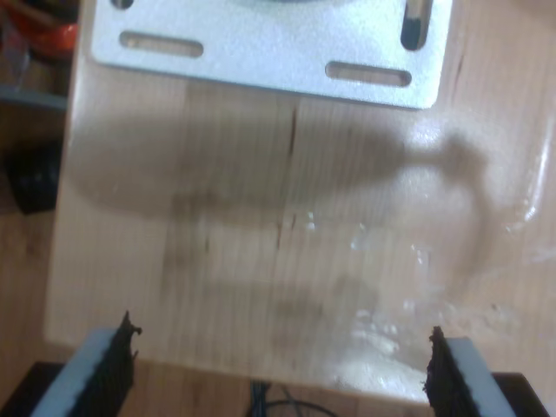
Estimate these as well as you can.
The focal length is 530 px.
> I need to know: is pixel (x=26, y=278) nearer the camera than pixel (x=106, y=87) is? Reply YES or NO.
NO.
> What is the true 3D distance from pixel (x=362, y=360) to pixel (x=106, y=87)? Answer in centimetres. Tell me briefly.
The distance of pixel (x=362, y=360) from pixel (x=106, y=87) is about 15.0 centimetres.
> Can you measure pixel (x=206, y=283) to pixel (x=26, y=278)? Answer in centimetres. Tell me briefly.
As the crow flies, pixel (x=206, y=283) to pixel (x=26, y=278) is 74.5 centimetres.
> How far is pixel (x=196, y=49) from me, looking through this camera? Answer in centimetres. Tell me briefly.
The camera is separated from pixel (x=196, y=49) by 20.7 centimetres.
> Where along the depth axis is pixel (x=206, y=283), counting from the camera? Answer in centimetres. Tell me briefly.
The camera sees pixel (x=206, y=283) at a depth of 21.6 centimetres.
